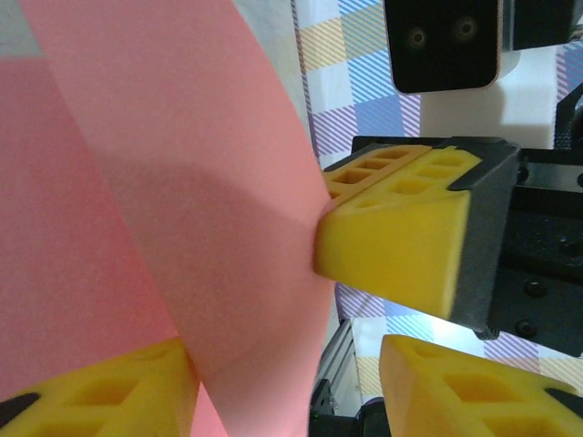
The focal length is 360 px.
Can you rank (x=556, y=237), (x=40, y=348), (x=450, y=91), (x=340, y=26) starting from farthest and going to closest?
(x=340, y=26), (x=40, y=348), (x=450, y=91), (x=556, y=237)

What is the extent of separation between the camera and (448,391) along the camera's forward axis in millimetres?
63

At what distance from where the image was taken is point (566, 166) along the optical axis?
12.3 centimetres

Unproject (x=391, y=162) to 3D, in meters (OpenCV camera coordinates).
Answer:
(0.034, -0.019, 0.117)

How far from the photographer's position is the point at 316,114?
73.1cm

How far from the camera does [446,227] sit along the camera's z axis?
8.8 centimetres

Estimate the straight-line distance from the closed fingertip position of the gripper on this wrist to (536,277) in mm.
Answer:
89

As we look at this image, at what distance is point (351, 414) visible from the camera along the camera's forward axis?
67.7 cm

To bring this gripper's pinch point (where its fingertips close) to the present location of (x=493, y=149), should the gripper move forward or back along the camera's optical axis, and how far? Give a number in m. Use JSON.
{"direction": "forward", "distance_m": 0.018}

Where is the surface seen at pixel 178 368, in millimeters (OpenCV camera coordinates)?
(-23, 32, 76)

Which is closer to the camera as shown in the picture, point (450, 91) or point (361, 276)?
point (361, 276)

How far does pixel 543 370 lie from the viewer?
0.59 metres

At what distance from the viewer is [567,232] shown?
11.7 cm

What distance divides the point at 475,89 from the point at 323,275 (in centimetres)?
9.8

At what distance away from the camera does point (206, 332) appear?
0.269 ft

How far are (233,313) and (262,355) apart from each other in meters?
0.02

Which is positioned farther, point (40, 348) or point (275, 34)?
point (275, 34)

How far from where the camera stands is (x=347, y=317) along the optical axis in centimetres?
75.1

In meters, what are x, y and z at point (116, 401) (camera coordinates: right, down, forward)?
(-0.034, 0.037, 0.071)

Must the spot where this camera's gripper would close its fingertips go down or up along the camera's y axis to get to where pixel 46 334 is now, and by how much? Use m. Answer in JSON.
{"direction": "down", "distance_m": 0.022}

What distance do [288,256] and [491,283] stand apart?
6.9cm

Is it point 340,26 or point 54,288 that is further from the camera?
point 340,26

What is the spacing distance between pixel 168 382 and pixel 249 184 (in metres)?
0.04

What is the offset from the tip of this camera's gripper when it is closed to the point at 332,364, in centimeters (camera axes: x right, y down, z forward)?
(7.7, 21.1, 51.3)

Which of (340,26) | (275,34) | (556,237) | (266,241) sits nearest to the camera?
(266,241)

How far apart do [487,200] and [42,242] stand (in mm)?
198

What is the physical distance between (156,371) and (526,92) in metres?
0.16
